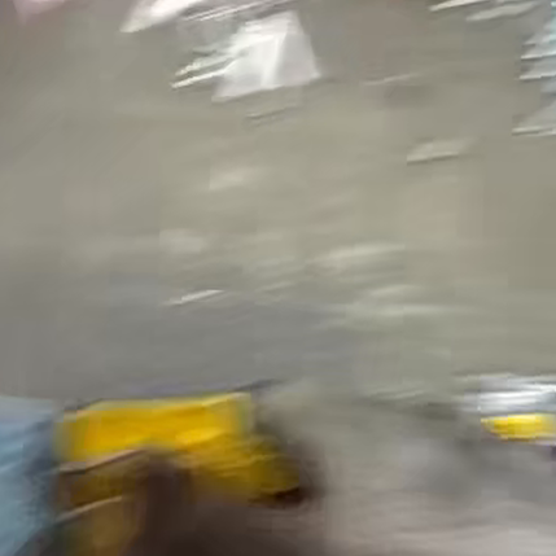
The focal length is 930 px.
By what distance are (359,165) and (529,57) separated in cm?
7.6

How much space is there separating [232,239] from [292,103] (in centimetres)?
5.3

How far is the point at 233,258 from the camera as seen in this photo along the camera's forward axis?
32.6 cm

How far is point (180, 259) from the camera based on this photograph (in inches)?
12.75

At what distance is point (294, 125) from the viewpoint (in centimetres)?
32.9

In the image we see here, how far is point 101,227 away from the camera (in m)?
0.32

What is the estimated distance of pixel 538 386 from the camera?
1.071 feet

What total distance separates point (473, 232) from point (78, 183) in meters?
0.14

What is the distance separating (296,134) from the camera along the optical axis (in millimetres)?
329

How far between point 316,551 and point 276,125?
0.15m

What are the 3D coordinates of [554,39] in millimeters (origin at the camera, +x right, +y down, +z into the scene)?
(99, -87, 341)

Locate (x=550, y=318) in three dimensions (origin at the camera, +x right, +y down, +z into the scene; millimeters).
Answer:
(93, 13, 333)

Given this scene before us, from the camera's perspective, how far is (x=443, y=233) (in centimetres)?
33.2

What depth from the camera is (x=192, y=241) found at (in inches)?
12.76

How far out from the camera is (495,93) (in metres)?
0.34

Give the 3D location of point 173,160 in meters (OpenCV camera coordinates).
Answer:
(-0.037, -0.042, 0.324)

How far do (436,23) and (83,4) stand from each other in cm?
12.7
